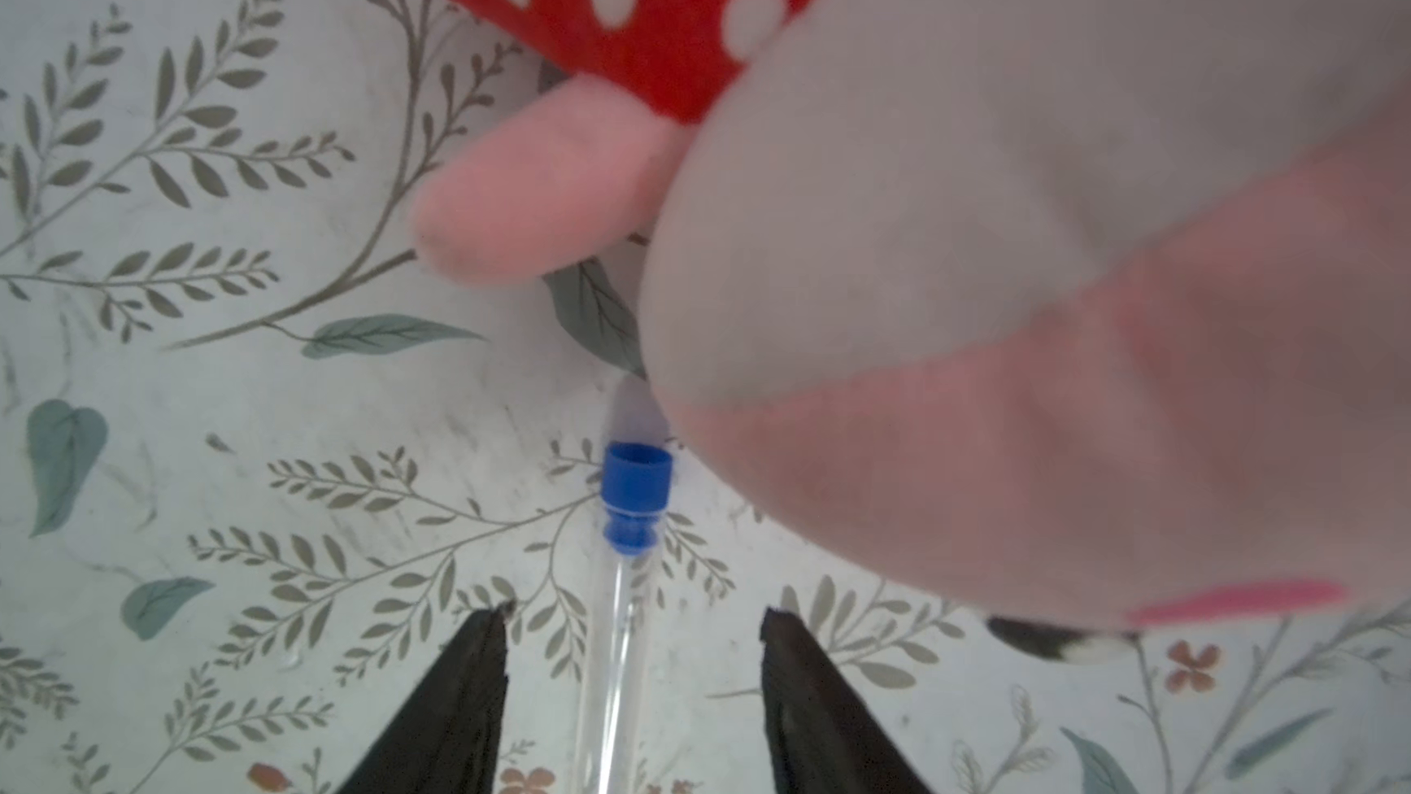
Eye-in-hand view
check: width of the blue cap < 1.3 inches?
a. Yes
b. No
a. Yes
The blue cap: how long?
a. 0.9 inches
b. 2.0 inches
a. 0.9 inches
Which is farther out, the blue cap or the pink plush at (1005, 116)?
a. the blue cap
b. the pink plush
a. the blue cap
